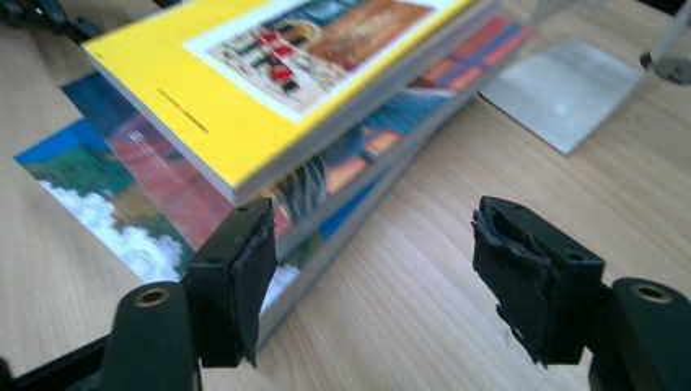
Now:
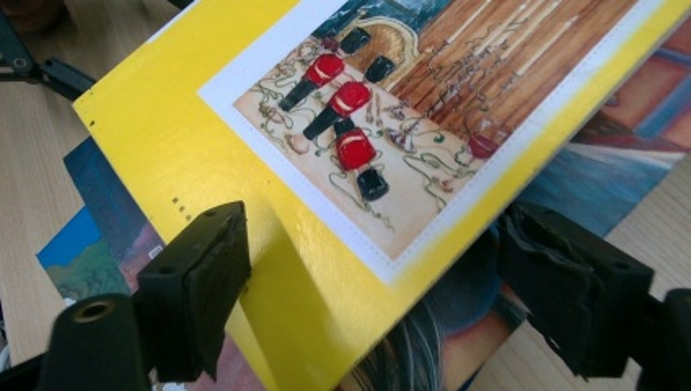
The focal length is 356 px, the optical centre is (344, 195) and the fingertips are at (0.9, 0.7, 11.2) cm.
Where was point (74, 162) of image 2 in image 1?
[70, 87]
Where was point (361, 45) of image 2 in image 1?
[289, 30]
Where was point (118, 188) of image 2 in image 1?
[108, 101]
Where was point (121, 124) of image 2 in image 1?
[124, 55]
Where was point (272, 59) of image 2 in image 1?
[233, 32]
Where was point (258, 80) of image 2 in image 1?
[223, 41]
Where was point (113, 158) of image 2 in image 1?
[117, 73]
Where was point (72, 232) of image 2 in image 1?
[51, 142]
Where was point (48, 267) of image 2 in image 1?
[25, 164]
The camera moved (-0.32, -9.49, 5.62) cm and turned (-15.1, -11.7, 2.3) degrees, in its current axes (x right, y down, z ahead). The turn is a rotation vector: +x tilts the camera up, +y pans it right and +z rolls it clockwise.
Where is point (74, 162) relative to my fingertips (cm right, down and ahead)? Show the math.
Same point in image 1: (70, 87)
Lens distortion: small
With the camera's turn undone = (70, 87) rotated by (15.1, 11.7, -2.3) degrees = (143, 6)
Parallax in y = 6 − 162 = -156 px
Pixels from centre = 6 − 195 = -189 px
Depth = (focal length × move down − pixels from centre × move ahead) ÷ parallax = (356 × (-9.49) − (-189) × 5.62) ÷ (-156) = (-3378.44 − (-1062.18)) ÷ (-156) = -2316.26 ÷ (-156) = 14.8 cm
Right of the camera ≈ -11.4 cm
Down from the camera ≈ -1.4 cm
Offset = (right, down, depth) − fingertips = (-11.4, -1.4, 14.8) − (0.9, 0.7, 11.2) = (-12.3, -2.1, 3.6) cm
Is that point where the fingertips would close? no
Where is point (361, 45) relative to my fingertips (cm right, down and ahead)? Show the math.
Same point in image 1: (289, 30)
Lens distortion: small
With the camera's turn undone = (289, 30) rotated by (15.1, 11.7, -2.3) degrees = (350, -98)
Parallax in y = -98 − 45 = -143 px
Pixels from centre = -98 − 195 = -293 px
Depth = (focal length × move down − pixels from centre × move ahead) ÷ parallax = (356 × (-9.49) − (-293) × 5.62) ÷ (-143) = (-3378.44 − (-1646.66)) ÷ (-143) = -1731.78 ÷ (-143) = 12.1 cm
Right of the camera = (x − centre x) × depth ÷ focal length = (361 − 344) × 12.1 ÷ 356 = 0.6 cm
Down from the camera = (y − centre y) × depth ÷ focal length = (45 − 195) × 12.1 ÷ 356 = -5.1 cm
Offset = (right, down, depth) − fingertips = (0.6, -5.1, 12.1) − (0.9, 0.7, 11.2) = (-0.3, -5.8, 0.9) cm
Is that point where the fingertips would close? no
